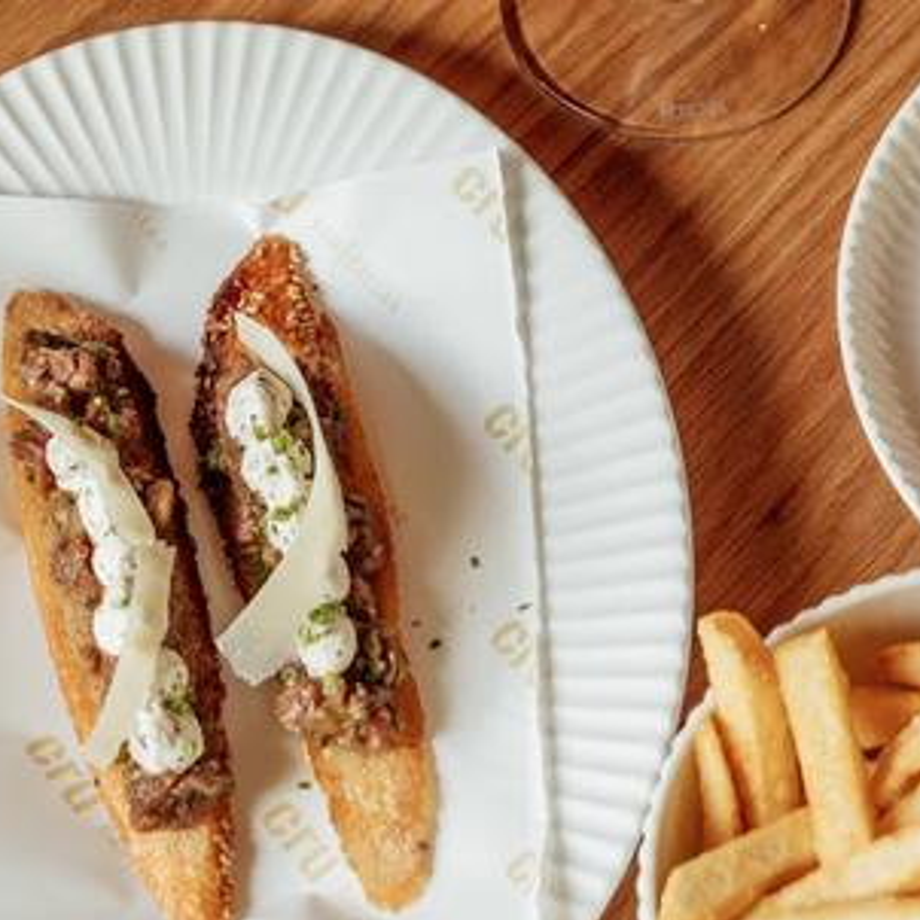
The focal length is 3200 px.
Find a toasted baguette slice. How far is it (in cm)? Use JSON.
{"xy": [364, 750], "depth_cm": 69.5}
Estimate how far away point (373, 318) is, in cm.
72.9
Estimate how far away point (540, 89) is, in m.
0.74
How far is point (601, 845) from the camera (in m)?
0.68
